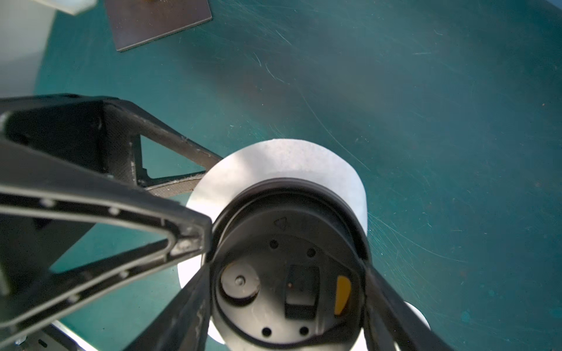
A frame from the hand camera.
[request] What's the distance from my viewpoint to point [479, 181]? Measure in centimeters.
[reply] Point [479, 181] sits about 26.5 cm away.
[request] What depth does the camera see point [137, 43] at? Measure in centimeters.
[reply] Around 28.4 cm.
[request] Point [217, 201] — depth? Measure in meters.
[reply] Maybe 0.106 m.
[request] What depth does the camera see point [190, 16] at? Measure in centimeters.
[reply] Point [190, 16] sits about 28.0 cm away.
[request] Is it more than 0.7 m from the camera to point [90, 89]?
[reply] No
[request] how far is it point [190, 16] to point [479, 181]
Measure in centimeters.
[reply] About 45.2 cm, straight-line.
